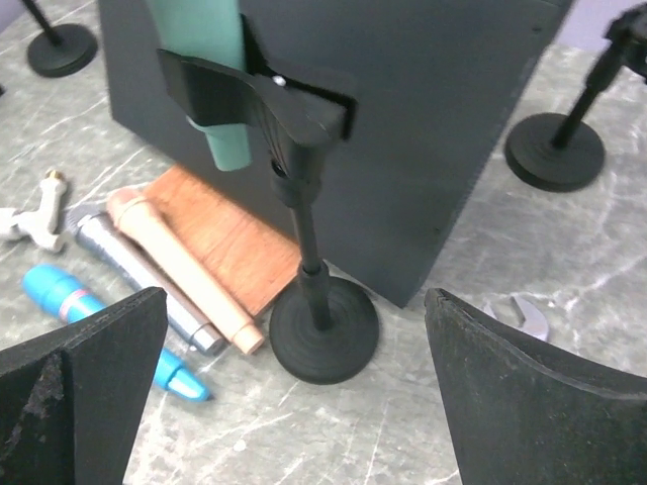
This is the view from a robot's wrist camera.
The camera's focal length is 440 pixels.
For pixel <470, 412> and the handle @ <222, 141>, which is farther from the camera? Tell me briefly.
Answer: My answer is the handle @ <222, 141>.
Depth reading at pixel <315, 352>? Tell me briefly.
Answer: Around 16.7 in.
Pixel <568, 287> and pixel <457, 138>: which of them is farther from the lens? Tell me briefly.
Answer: Pixel <568, 287>.
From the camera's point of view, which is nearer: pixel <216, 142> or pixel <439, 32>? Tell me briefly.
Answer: Pixel <216, 142>, it seems.
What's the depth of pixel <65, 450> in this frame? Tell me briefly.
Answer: 3.4 in from the camera.
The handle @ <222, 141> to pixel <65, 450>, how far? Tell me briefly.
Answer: Around 5.9 in.
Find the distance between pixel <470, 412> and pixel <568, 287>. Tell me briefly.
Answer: Estimated: 16.0 in.
